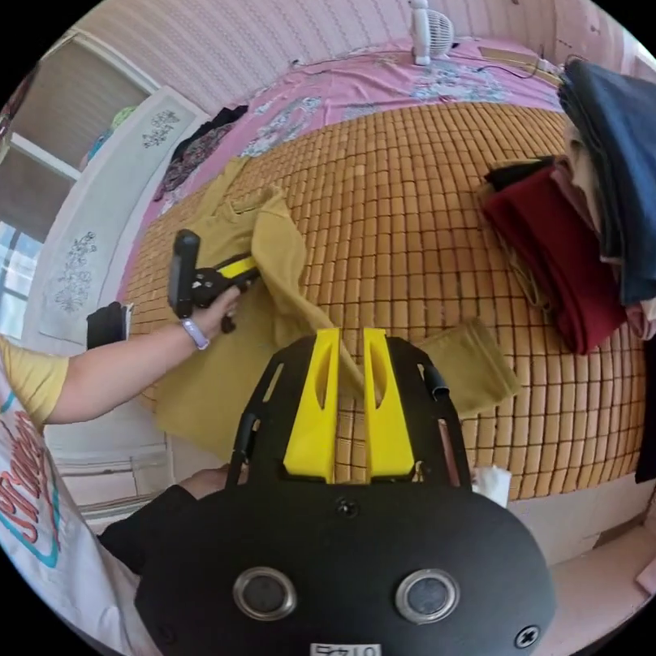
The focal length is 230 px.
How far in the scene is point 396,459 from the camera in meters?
0.058

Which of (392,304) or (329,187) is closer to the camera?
(392,304)

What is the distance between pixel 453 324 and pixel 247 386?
1.150ft

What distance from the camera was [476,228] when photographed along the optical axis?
28.1cm

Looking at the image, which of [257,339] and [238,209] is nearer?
[257,339]

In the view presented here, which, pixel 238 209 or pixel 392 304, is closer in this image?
pixel 392 304

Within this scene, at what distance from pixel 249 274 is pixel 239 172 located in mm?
521

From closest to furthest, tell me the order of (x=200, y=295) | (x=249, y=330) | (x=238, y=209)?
(x=200, y=295) < (x=249, y=330) < (x=238, y=209)

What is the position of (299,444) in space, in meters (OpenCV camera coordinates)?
(-0.009, 0.036, 0.065)

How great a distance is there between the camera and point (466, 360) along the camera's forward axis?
0.837 feet

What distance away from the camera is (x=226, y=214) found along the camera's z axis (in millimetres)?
562

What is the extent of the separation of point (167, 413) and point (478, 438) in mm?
679

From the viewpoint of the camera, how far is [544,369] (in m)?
0.205

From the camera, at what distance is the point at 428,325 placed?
286mm

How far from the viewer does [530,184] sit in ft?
0.579

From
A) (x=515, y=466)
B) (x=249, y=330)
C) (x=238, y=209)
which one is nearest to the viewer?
(x=515, y=466)

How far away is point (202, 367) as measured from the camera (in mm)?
452

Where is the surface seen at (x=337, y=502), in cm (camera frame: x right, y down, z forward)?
(0.1, 4.2, 4.5)

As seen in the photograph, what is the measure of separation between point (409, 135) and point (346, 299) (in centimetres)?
40.9

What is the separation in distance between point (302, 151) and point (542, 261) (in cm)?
60.0

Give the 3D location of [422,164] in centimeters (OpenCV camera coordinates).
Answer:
(17.4, -31.5, 34.5)

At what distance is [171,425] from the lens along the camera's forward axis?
47.9cm

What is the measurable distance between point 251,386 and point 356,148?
552 millimetres
